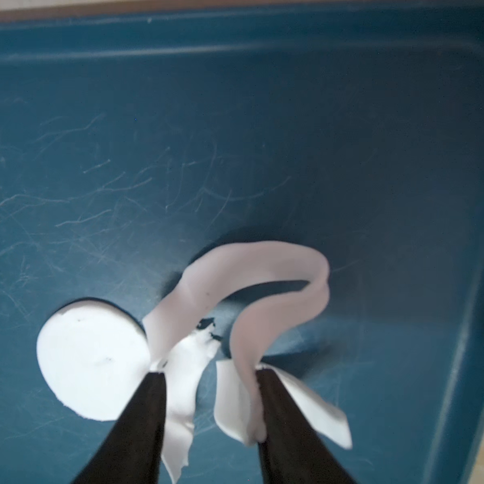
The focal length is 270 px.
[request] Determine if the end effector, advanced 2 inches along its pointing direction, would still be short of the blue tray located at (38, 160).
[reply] Yep
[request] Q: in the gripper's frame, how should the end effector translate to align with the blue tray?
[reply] 3.1 inches to the left, 2.4 inches up
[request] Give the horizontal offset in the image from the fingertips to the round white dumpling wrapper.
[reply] 2.3 inches to the left
